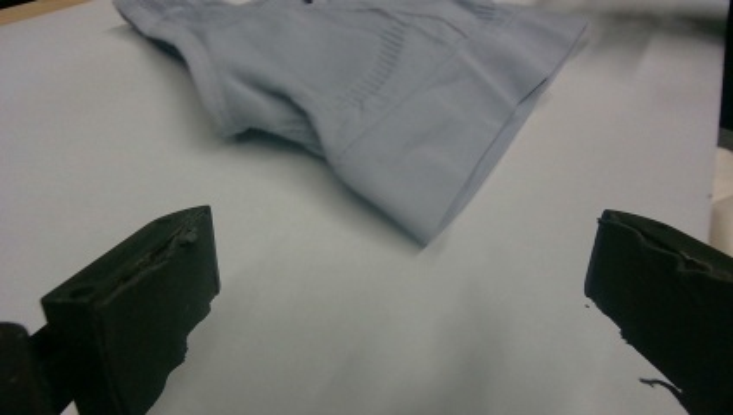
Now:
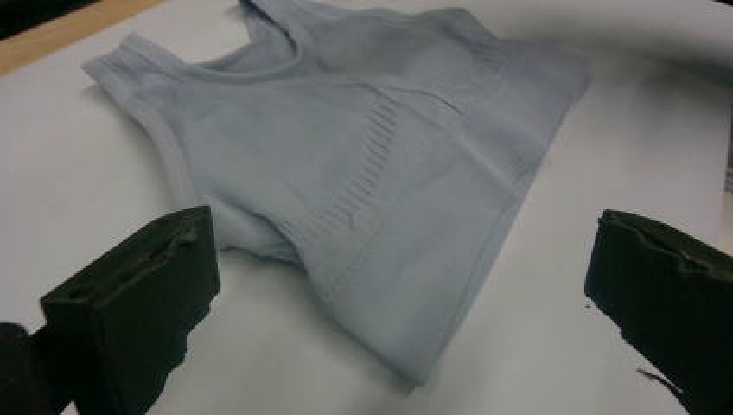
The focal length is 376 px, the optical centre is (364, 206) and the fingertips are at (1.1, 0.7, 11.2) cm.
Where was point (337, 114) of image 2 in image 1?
[350, 31]
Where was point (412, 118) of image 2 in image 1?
[420, 36]
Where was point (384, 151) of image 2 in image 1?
[393, 59]
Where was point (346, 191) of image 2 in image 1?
[357, 84]
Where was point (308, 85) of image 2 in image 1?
[323, 9]
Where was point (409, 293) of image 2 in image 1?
[415, 167]
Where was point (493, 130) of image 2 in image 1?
[496, 55]
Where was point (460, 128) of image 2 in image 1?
[466, 48]
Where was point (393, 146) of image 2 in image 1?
[402, 55]
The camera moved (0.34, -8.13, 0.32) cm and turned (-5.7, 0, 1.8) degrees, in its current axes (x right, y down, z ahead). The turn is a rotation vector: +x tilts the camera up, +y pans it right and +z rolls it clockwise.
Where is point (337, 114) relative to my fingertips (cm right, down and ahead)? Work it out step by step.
Match in image 1: (350, 31)
Lens distortion: small
With the camera's turn undone = (350, 31) rotated by (5.7, 0, -1.8) degrees = (343, -16)
Disparity in y = -16 − 114 = -130 px
Pixels from centre = -16 − 206 = -222 px
Depth = (focal length × move down − pixels from centre × move ahead) ÷ disparity = (376 × (-8.13) − (-222) × 0.32) ÷ (-130) = (-3056.88 − (-71.04)) ÷ (-130) = -2985.84 ÷ (-130) = 23.0 cm
Right of the camera = (x − centre x) × depth ÷ focal length = (337 − 364) × 23.0 ÷ 376 = -1.7 cm
Down from the camera = (y − centre y) × depth ÷ focal length = (114 − 206) × 23.0 ÷ 376 = -5.6 cm
Offset = (right, down, depth) − fingertips = (-1.7, -5.6, 23.0) − (1.1, 0.7, 11.2) = (-2.8, -6.3, 11.8) cm
Between the fingers? no
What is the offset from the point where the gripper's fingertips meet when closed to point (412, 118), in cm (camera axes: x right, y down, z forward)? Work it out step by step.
Match in image 1: (420, 36)
Lens distortion: small
With the camera's turn undone = (420, 36) rotated by (5.7, 0, -1.8) degrees = (417, -13)
Disparity in y = -13 − 118 = -131 px
Pixels from centre = -13 − 206 = -219 px
Depth = (focal length × move down − pixels from centre × move ahead) ÷ disparity = (376 × (-8.13) − (-219) × 0.32) ÷ (-131) = (-3056.88 − (-70.08)) ÷ (-131) = -2986.8 ÷ (-131) = 22.8 cm
Right of the camera = (x − centre x) × depth ÷ focal length = (412 − 364) × 22.8 ÷ 376 = 2.9 cm
Down from the camera = (y − centre y) × depth ÷ focal length = (118 − 206) × 22.8 ÷ 376 = -5.3 cm
Offset = (right, down, depth) − fingertips = (2.9, -5.3, 22.8) − (1.1, 0.7, 11.2) = (1.8, -6.0, 11.6) cm
Between the fingers? no
